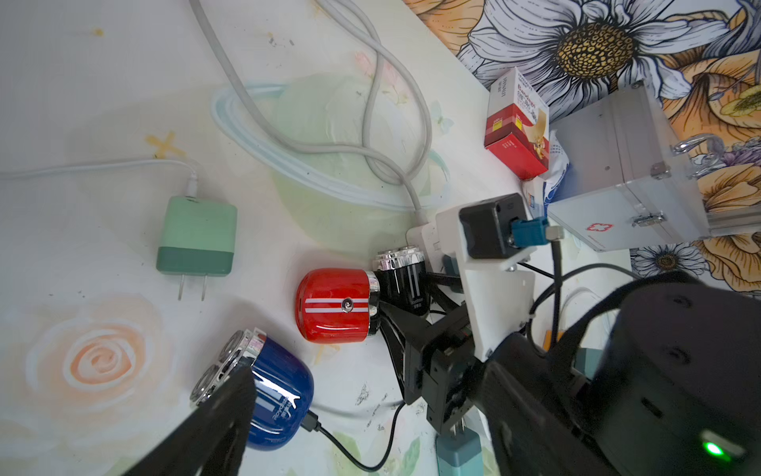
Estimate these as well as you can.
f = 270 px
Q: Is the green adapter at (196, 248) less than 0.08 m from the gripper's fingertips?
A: no
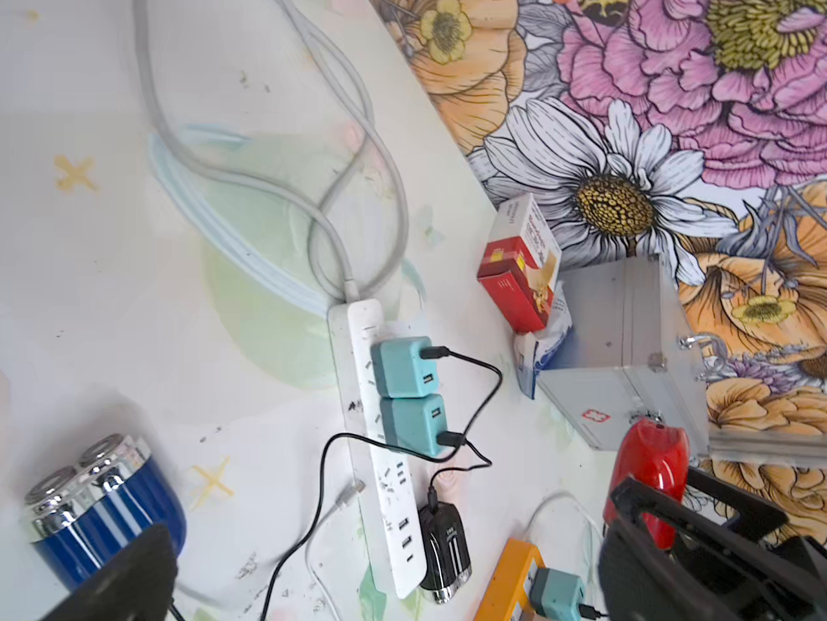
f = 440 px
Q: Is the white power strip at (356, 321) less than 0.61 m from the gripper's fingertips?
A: yes
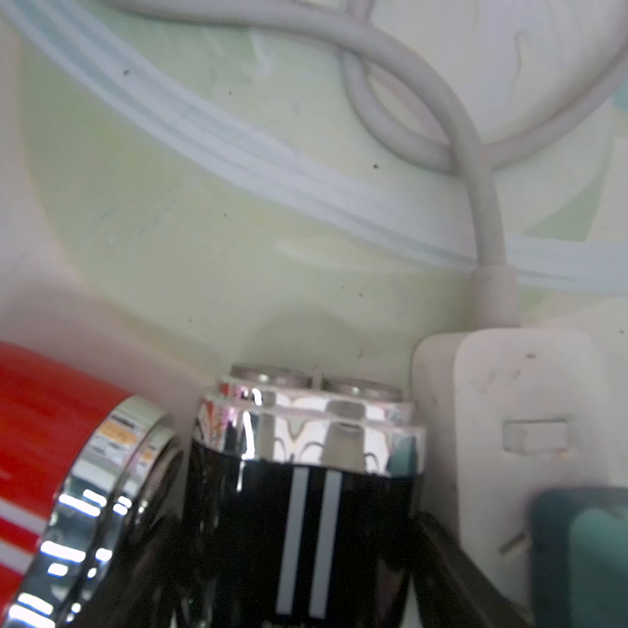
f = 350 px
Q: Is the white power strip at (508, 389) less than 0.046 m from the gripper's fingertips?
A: no
